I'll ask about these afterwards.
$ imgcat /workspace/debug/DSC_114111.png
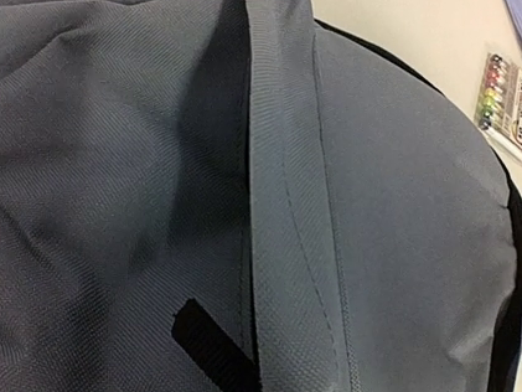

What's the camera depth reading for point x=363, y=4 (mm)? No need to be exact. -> 336mm
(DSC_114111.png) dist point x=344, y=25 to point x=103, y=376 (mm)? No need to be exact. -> 305mm
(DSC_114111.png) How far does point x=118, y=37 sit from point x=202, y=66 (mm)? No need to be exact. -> 40mm
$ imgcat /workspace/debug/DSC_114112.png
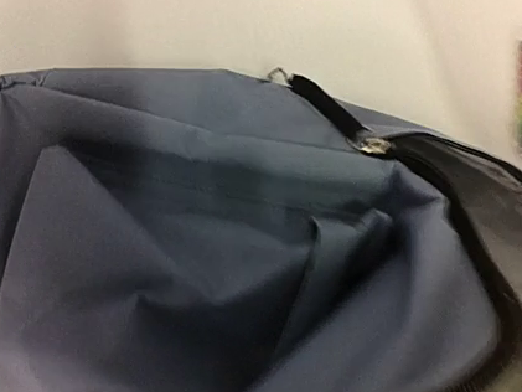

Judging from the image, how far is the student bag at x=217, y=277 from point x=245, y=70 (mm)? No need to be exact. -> 132mm
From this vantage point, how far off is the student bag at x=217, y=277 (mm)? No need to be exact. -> 198mm
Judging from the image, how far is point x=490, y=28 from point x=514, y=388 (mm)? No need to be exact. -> 262mm
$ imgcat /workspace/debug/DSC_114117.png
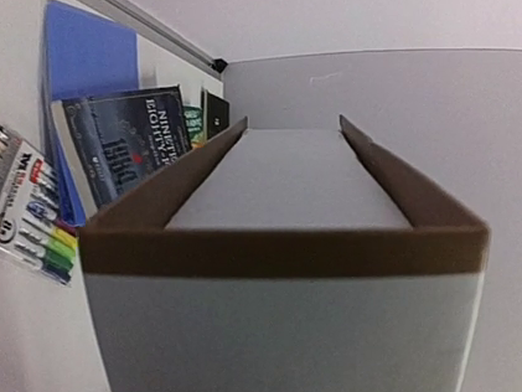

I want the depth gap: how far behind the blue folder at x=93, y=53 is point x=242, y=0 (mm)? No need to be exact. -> 112mm
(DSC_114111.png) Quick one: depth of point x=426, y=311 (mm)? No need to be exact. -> 188mm
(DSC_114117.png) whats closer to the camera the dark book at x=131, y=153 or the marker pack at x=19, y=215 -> The marker pack
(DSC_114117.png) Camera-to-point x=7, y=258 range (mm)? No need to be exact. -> 320mm
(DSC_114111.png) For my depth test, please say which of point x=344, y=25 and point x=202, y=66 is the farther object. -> Point x=344, y=25
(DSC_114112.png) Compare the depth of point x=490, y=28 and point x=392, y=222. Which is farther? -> Point x=490, y=28
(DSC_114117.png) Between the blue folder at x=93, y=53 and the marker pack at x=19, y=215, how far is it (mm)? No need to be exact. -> 201mm
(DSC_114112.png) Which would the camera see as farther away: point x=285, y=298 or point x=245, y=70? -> Point x=245, y=70
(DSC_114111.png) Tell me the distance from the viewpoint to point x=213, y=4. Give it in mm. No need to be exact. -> 178mm
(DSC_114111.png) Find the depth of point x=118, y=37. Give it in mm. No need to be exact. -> 169mm
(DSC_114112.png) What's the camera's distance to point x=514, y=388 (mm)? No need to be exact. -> 205mm
